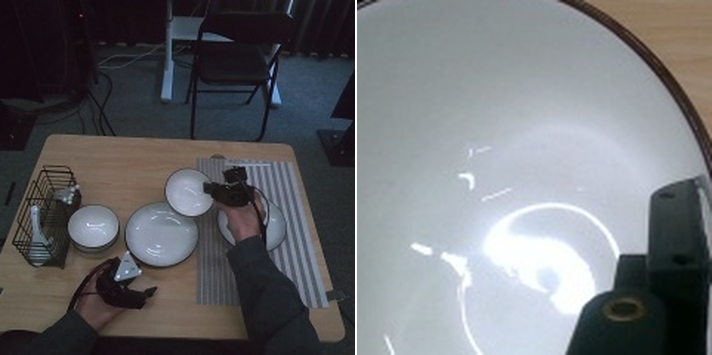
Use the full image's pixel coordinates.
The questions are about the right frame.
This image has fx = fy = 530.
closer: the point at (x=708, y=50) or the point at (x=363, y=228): The point at (x=363, y=228)
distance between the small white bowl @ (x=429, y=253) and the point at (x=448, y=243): 0.006 metres
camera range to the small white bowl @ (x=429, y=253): 0.153 metres
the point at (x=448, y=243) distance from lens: 0.153 metres
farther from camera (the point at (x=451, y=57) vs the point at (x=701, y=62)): The point at (x=701, y=62)
